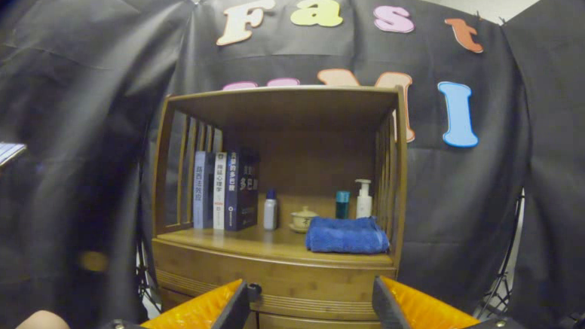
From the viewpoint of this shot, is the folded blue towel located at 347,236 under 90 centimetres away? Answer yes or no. Yes
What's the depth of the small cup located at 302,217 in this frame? About 68.8 centimetres.
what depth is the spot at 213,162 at That's 75.0 centimetres.
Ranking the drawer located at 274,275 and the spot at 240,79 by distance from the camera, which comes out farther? The spot at 240,79 is deeper.
